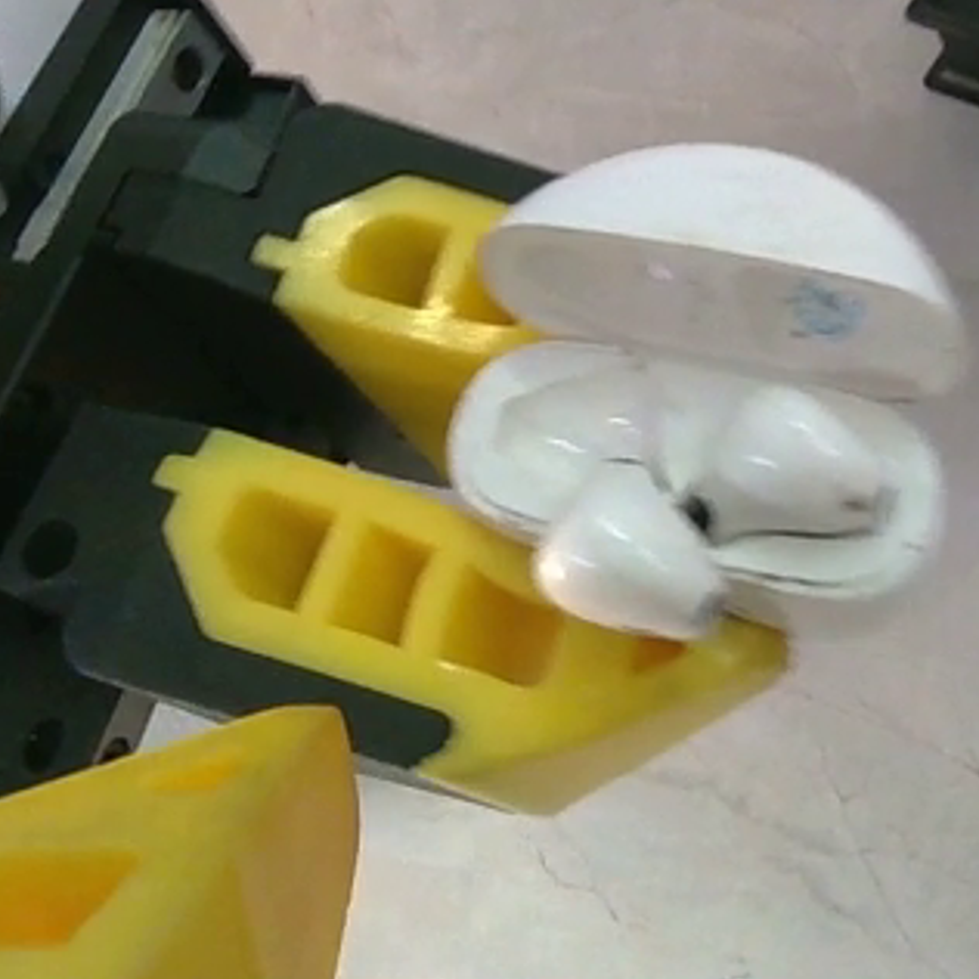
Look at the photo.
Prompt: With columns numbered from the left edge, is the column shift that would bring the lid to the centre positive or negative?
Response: negative

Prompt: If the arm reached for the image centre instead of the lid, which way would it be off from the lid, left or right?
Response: left

